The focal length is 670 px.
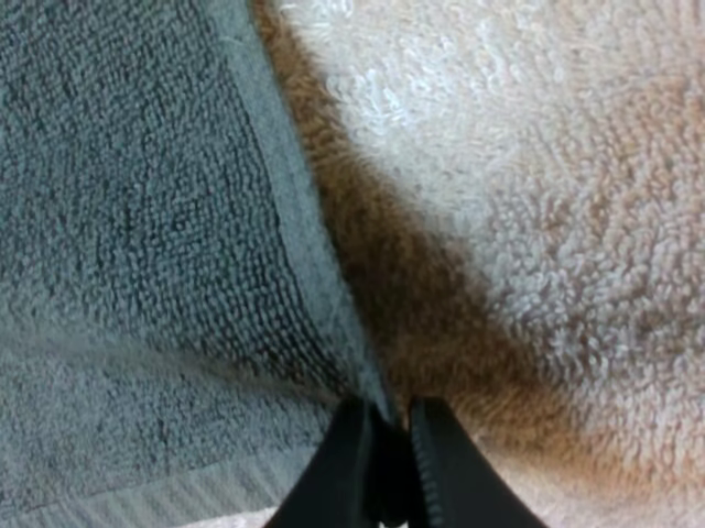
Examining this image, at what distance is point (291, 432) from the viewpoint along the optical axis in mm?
143

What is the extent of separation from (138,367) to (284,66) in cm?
7.4

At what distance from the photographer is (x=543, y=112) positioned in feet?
0.381

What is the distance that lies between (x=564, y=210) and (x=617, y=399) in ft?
0.121

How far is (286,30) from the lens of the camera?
0.418 feet

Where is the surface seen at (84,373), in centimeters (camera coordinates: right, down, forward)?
(-6.4, 2.3, 15.6)

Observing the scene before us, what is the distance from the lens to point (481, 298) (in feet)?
0.419

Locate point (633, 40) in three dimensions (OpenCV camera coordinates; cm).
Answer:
(4.4, -3.8, 10.9)

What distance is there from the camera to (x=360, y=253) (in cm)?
13.5

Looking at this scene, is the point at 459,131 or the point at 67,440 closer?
the point at 459,131

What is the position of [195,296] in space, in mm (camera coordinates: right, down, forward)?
(-34, 5, 140)

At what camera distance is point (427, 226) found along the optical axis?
5.01 inches

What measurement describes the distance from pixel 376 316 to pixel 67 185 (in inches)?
2.81

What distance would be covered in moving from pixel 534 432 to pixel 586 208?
0.045 m

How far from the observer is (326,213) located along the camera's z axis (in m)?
0.134

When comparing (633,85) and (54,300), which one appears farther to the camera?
(54,300)

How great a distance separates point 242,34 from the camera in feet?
0.426

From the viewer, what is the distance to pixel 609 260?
118mm

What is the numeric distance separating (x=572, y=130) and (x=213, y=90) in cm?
6.9
